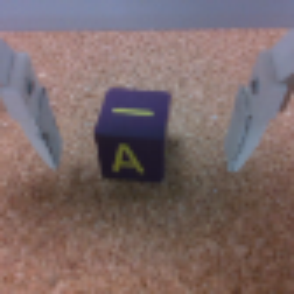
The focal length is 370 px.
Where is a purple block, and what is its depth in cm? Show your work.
Location: (131, 127)
Endpoints: (127, 175), (135, 92)
Size in pixels = sqrt((135 - 127)^2 + (175 - 92)^2) = 83 px
Actual size ≈ 4.3 cm
Depth = focal length * actual size / size in pixels = 370 * 4.3 / 83 = 19.2 cm
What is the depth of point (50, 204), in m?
0.188
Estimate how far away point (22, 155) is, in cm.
21.1
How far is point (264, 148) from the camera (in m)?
0.211
